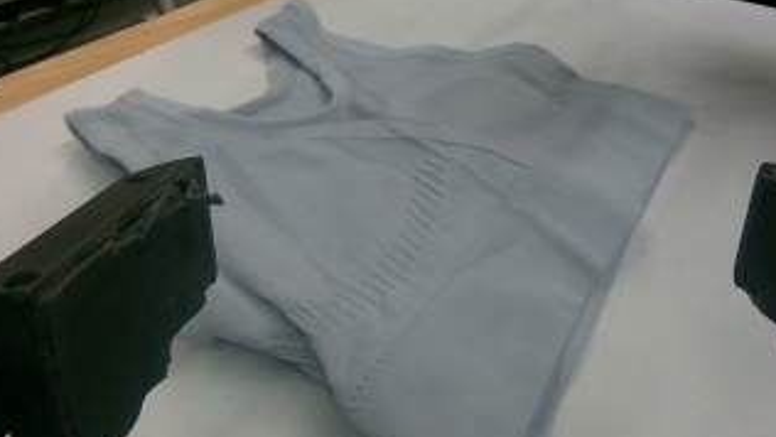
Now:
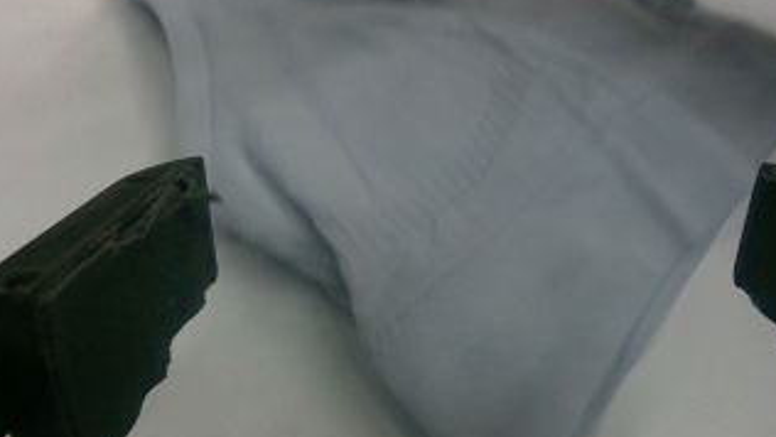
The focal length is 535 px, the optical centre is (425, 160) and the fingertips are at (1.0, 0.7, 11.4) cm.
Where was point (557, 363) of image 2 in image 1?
[502, 391]
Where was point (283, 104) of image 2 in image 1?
[245, 223]
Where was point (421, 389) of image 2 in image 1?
[392, 431]
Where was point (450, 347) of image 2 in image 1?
[411, 392]
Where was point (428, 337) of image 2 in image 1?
[392, 388]
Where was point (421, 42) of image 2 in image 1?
[351, 150]
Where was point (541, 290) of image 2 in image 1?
[480, 335]
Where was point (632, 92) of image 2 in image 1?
[530, 159]
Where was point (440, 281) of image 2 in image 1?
[395, 342]
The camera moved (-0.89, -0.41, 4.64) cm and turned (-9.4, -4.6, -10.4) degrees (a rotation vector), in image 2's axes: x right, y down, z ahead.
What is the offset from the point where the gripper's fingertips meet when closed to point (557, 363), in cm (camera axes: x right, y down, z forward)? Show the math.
Match in image 1: (502, 391)
Lens distortion: small
Without the rotation = (502, 391) rotated by (9.4, 4.6, 10.4) degrees = (507, 308)
Shift in y = 308 - 363 = -55 px
Pixels from centre = 308 - 160 = 148 px
Depth = (focal length · move down - pixels from centre · move ahead) / shift = (535 · (-0.41) - 148 · 4.64) / (-55) = (-219.35 - 686.72) / (-55) = -906.07 / (-55) = 16.5 cm
Right of the camera = (x - centre x) · depth / focal length = (557 - 425) · 16.5 / 535 = 4.1 cm
Down from the camera = (y - centre y) · depth / focal length = (363 - 160) · 16.5 / 535 = 6.3 cm
Offset = (right, down, depth) - fingertips = (4.1, 6.3, 16.5) - (1.0, 0.7, 11.4) = (3.1, 5.6, 5.1) cm
Between the fingers? no
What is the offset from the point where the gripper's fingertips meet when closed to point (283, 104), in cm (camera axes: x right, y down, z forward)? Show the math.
Match in image 1: (245, 223)
Lens distortion: small
Without the rotation = (245, 223) rotated by (9.4, 4.6, 10.4) degrees = (291, 106)
Shift in x = 291 - 283 = 8 px, too small to triangulate
Depth by eye ≈ 20.1 cm
Right of the camera = (x - centre x) · depth / focal length = (283 - 425) · 20.1 / 535 = -5.3 cm
Down from the camera = (y - centre y) · depth / focal length = (104 - 160) · 20.1 / 535 = -2.1 cm
Offset = (right, down, depth) - fingertips = (-5.3, -2.1, 20.1) - (1.0, 0.7, 11.4) = (-6.3, -2.8, 8.7) cm
Between the fingers? no
